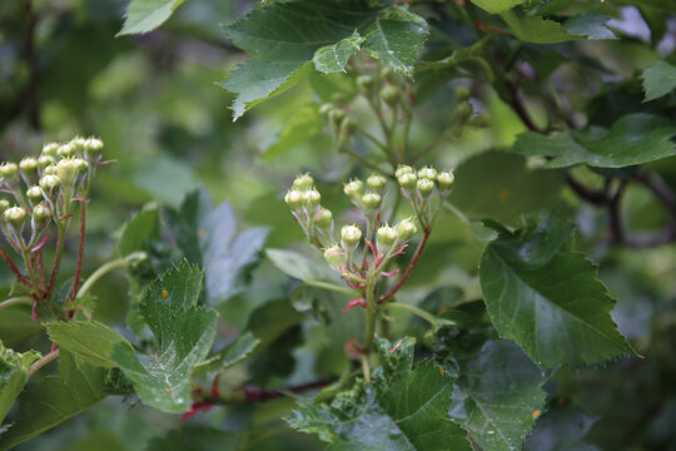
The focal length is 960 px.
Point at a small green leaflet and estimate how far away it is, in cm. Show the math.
Location: (548, 296)
Endpoints: (492, 222), (599, 362)
Size in the image = √((599 − 492)² + (362 − 222)²) = 176 px
Real size ≈ 5.0 cm
Depth = focal length × real size ÷ size in the image = 960 × 5.0 ÷ 176 = 27.3 cm
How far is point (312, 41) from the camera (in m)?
0.280
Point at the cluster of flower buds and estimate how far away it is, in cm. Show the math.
Location: (352, 238)
Endpoints: (293, 183), (397, 271)
Size in the image = √((397 − 293)² + (271 − 183)²) = 136 px
Real size ≈ 3.7 cm
Depth = focal length × real size ÷ size in the image = 960 × 3.7 ÷ 136 = 26.1 cm
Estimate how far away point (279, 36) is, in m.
0.280
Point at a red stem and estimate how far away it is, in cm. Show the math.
Location: (407, 269)
Endpoints: (379, 303), (428, 231)
Size in the image = √((428 − 379)² + (303 − 231)²) = 87 px
Real size ≈ 2.5 cm
Depth = focal length × real size ÷ size in the image = 960 × 2.5 ÷ 87 = 27.6 cm
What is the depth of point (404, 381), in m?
0.262
